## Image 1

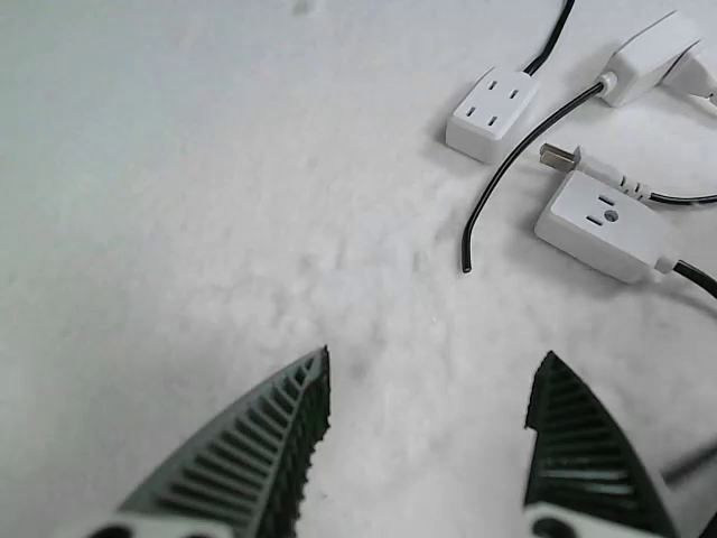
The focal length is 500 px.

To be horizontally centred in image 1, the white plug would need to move left.
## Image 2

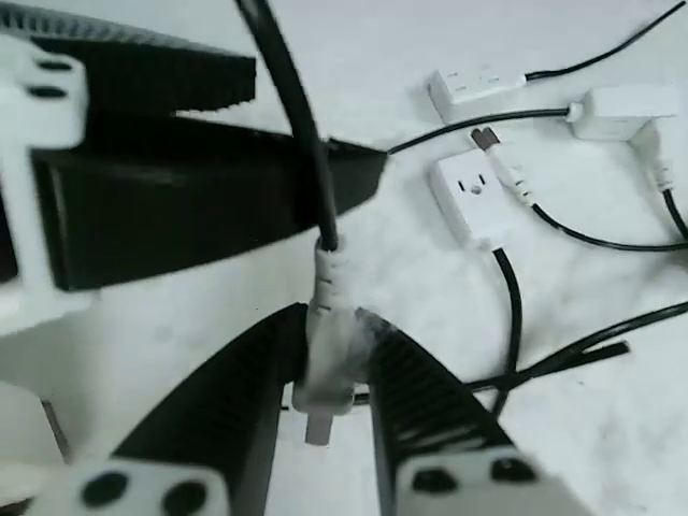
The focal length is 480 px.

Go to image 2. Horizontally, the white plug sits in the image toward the right.
